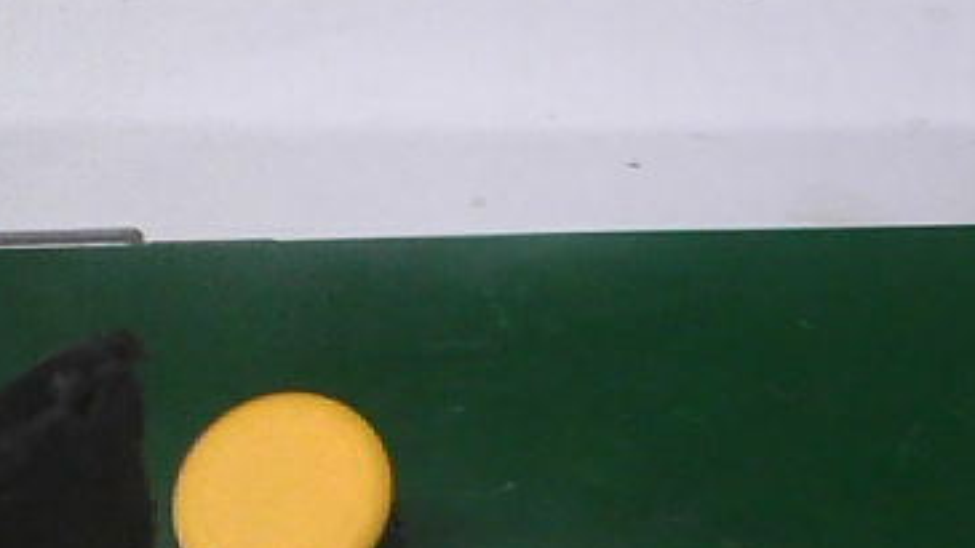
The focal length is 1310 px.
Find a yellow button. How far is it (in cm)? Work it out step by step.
Pixel: (284, 487)
Edge pixels: (174, 498), (391, 498)
Size in the image = 391 - 174 = 217 px
True size ≈ 4.0 cm
Distance = focal length × true size / size in the image = 1310 × 4.0 / 217 = 24.1 cm
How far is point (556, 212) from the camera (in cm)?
42.8
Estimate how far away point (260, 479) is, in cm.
24.8
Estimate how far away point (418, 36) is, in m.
0.458
